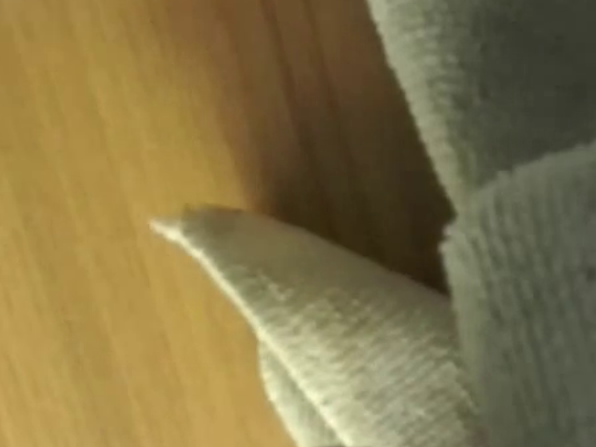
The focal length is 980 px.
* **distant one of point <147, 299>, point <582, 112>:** point <147, 299>
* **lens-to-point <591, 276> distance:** 119 millimeters
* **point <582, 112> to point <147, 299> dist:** 95 millimeters
